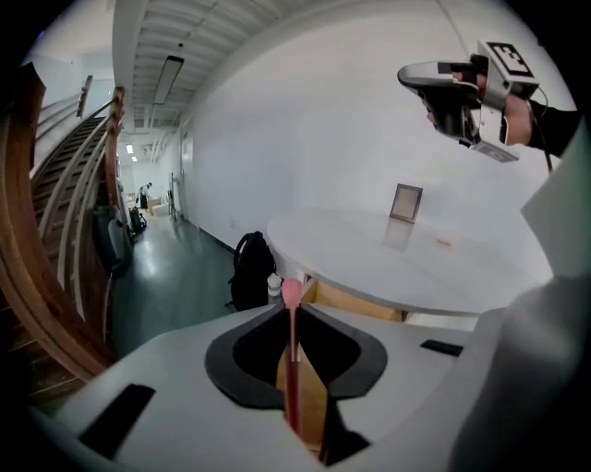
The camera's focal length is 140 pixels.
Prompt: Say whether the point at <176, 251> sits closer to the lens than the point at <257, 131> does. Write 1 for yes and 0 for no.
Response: 0

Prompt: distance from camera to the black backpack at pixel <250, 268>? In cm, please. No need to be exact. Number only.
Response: 96

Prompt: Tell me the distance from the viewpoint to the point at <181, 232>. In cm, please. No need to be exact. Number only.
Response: 224

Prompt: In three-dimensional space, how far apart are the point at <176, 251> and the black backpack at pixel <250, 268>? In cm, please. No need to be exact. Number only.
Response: 164

